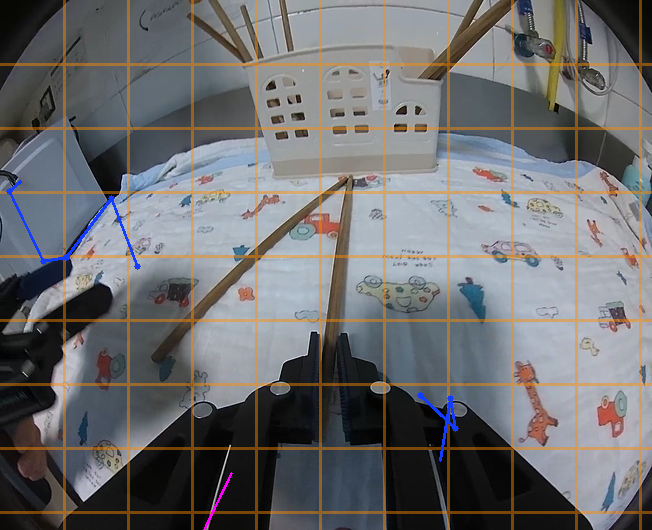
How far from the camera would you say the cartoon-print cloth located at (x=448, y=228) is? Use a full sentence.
The cartoon-print cloth located at (x=448, y=228) appears at a camera distance of 18.2 cm.
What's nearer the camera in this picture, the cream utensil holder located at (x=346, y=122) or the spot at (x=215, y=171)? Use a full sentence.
Measured from the camera, the closer of the cream utensil holder located at (x=346, y=122) and the spot at (x=215, y=171) is the cream utensil holder located at (x=346, y=122).
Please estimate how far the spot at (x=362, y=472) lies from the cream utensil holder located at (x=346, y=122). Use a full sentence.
The estimated distance from the cream utensil holder located at (x=346, y=122) to the spot at (x=362, y=472) is 27.1 cm.
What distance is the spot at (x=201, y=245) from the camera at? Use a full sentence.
The camera sees the spot at (x=201, y=245) at a depth of 21.1 cm.
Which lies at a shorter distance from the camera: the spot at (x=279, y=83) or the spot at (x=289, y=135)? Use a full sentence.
Of the spot at (x=279, y=83) and the spot at (x=289, y=135), nearest the camera position is the spot at (x=279, y=83).
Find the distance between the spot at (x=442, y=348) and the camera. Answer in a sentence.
The distance from the camera to the spot at (x=442, y=348) comes out to 12.2 cm.
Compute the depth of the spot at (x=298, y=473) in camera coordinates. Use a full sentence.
The camera is separated from the spot at (x=298, y=473) by 9.2 cm.
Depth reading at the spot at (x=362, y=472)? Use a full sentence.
Measured from the camera, the spot at (x=362, y=472) is 8.9 cm away.
